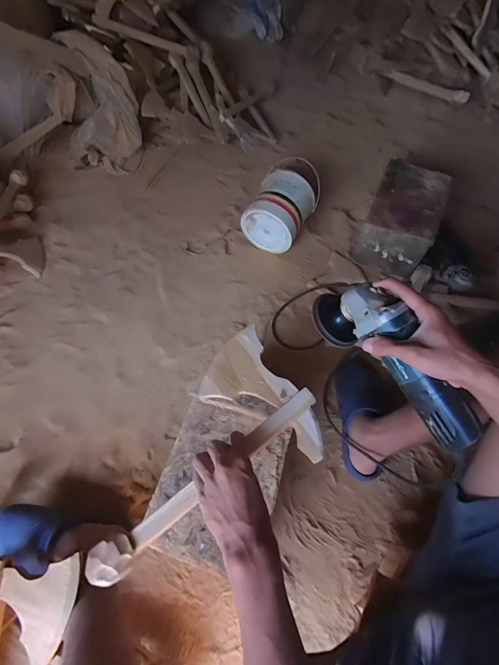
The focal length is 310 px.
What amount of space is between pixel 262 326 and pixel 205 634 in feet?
2.285

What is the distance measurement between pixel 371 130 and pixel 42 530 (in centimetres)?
165.6

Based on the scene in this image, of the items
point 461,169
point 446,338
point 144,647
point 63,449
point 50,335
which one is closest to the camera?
point 446,338

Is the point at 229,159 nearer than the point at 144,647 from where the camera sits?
No

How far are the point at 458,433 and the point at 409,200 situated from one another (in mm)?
781

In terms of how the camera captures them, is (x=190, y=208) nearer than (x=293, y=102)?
Yes

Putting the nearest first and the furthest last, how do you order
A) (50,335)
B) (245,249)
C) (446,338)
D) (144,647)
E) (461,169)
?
(446,338)
(144,647)
(50,335)
(245,249)
(461,169)

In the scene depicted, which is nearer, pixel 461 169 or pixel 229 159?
pixel 229 159

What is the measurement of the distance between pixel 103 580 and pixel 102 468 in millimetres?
384

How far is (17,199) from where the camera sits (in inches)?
40.96

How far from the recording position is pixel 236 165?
122.8 cm

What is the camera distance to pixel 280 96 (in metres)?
1.390

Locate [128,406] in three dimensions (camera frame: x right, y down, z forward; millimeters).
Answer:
(-313, 192, 812)

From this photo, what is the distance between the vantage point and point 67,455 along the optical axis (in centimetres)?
75.4

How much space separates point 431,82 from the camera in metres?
1.287

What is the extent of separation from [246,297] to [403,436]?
56.4cm

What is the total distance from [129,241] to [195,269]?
261 mm

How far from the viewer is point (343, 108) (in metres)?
1.333

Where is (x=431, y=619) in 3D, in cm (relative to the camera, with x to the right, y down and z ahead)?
(21.4, 33.8, 36.8)

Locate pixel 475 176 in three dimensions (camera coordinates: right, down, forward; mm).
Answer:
(984, -682, 1373)

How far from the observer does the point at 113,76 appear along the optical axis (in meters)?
1.044

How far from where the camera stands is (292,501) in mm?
707

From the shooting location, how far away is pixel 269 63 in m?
1.518
